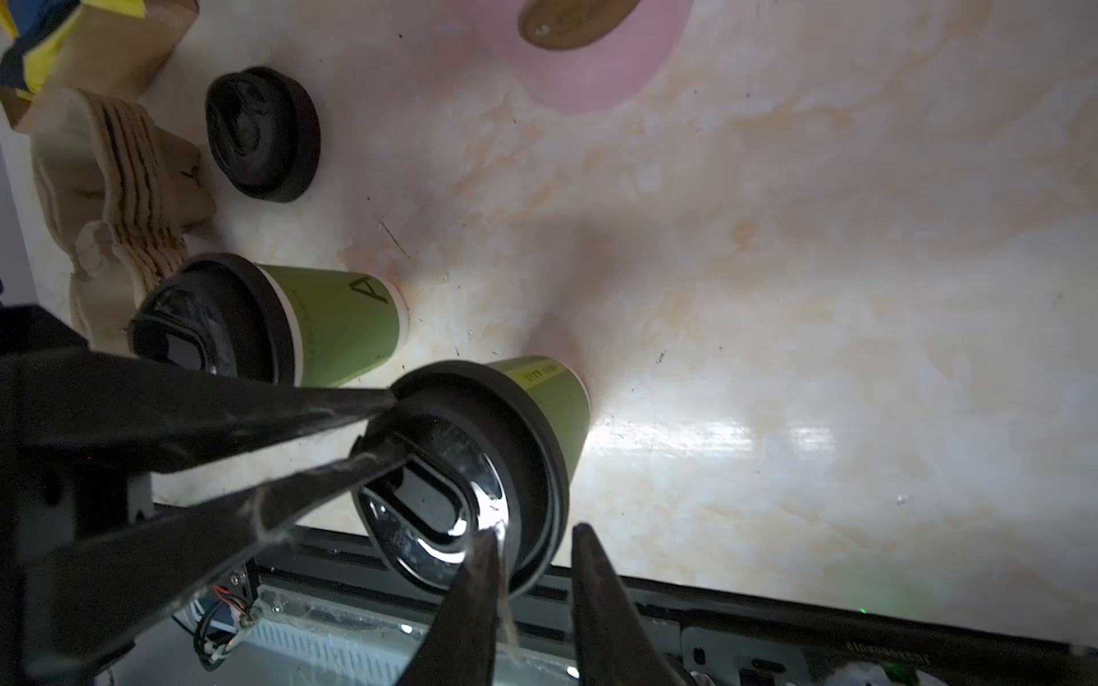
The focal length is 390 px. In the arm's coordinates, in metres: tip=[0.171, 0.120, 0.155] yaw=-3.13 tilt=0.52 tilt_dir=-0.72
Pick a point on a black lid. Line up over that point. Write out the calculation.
Black lid: pixel (261, 112)
Going straight down, the gripper lands at: (625, 383)
Gap right in the picture ≈ -0.253 m
Gap up in the picture ≈ 0.167 m
Picture right, in the arm's axes = (cos(yaw), sin(yaw)) = (cos(-3.13), sin(-3.13)) = (-1.000, -0.012)
Picture up, in the arm's axes = (-sin(yaw), cos(yaw)) = (0.012, -1.000)
Move = gap right · picture right + gap up · picture up = -0.253 · (-1.000, -0.012) + 0.167 · (0.012, -1.000) = (0.255, -0.164) m
Target = tip + move = (0.171, 0.120) + (0.255, -0.164) = (0.426, -0.044) m
Distance to move = √(0.255² + (-0.164)²) = 0.303 m
Lined up already (within 0.02 m)? 0.303 ≥ 0.02, so no
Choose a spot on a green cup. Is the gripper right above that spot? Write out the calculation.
Green cup: pixel (345, 310)
Going straight down, the gripper lands at: (625, 383)
Gap right in the picture ≈ -0.153 m
Gap up in the picture ≈ 0.041 m
Picture right, in the arm's axes = (cos(yaw), sin(yaw)) = (cos(-3.13), sin(-3.13)) = (-1.000, -0.012)
Picture up, in the arm's axes = (-sin(yaw), cos(yaw)) = (0.012, -1.000)
Move = gap right · picture right + gap up · picture up = -0.153 · (-1.000, -0.012) + 0.041 · (0.012, -1.000) = (0.153, -0.039) m
Target = tip + move = (0.171, 0.120) + (0.153, -0.039) = (0.324, 0.081) m
Distance to move = √(0.153² + (-0.039)²) = 0.158 m
Lined up (within 0.02 m)? 0.158 ≥ 0.02, so no
